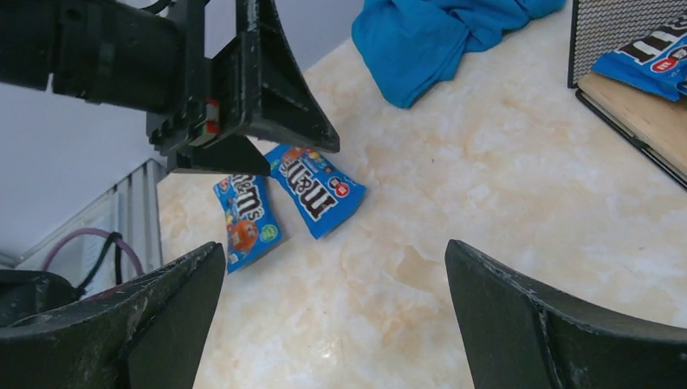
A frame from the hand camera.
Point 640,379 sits 5.4 centimetres from the camera.
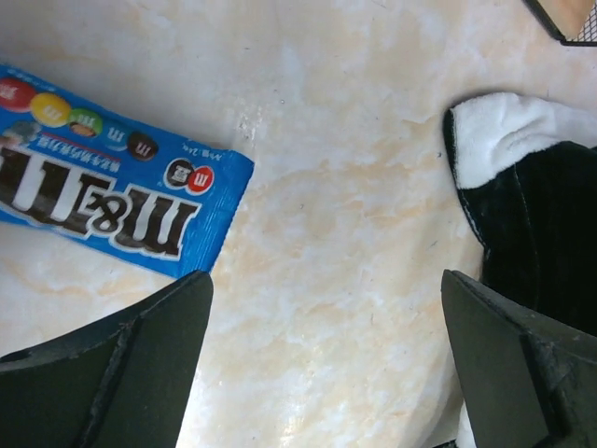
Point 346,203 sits 23.7 centimetres from the camera.
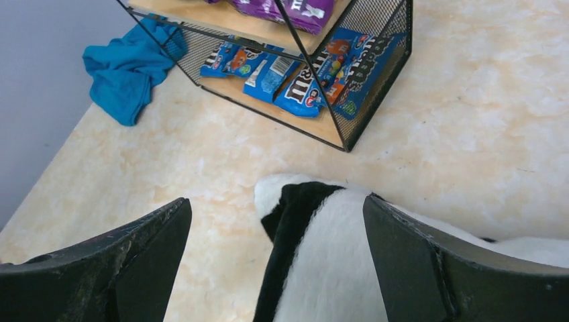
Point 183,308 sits 35.0 centimetres from the camera.
